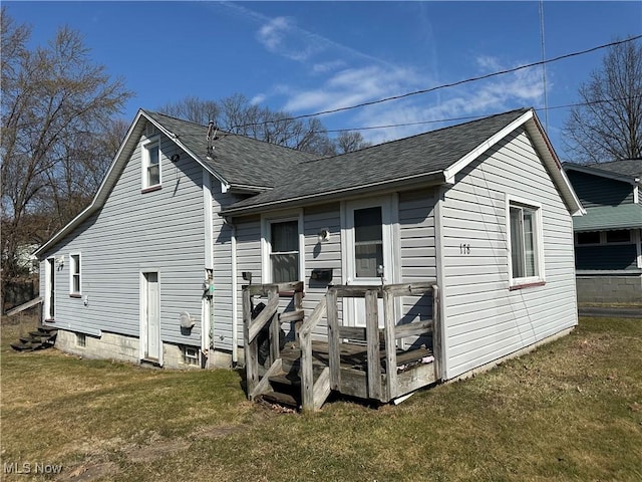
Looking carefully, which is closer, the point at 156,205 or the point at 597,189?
the point at 156,205

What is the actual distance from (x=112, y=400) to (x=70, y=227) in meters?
9.25

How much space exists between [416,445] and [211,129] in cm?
868

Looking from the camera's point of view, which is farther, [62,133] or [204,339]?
[62,133]

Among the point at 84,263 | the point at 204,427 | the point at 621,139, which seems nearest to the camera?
the point at 204,427

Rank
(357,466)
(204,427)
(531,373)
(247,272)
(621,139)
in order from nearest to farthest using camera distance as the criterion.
(357,466) < (204,427) < (531,373) < (247,272) < (621,139)

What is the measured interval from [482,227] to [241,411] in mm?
4551

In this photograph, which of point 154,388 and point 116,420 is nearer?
point 116,420

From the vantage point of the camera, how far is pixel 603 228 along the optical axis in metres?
15.5

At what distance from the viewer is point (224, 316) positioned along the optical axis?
942 cm

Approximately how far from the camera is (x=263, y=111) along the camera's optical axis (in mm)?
37281

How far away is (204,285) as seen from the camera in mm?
9750

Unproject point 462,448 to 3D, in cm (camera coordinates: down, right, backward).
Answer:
(202, 139, -431)

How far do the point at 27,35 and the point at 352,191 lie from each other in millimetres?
23113

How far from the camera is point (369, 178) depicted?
6773 mm

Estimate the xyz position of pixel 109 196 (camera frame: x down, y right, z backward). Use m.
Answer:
(-1.31, -6.21, -12.98)

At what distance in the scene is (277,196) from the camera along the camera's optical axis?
8188mm

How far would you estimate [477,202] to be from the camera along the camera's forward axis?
7.00 metres

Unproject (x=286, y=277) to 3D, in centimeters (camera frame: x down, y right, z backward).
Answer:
(69, -65, -835)

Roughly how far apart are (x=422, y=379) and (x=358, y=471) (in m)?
1.94

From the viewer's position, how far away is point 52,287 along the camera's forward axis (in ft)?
53.8

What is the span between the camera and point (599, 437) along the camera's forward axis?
4500 mm

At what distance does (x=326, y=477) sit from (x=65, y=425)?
164 inches
